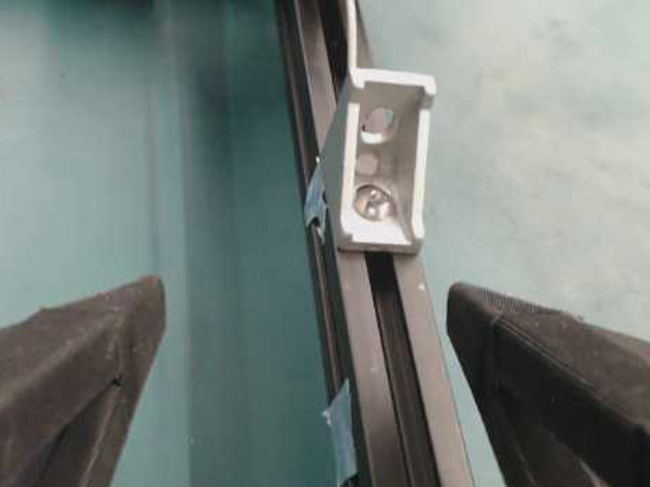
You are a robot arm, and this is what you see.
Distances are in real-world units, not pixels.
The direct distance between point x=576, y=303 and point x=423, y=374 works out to 3.6 in.
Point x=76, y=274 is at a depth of 8.4 in.
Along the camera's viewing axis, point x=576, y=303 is 9.8 in out.
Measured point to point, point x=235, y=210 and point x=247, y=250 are 0.6 in apart.
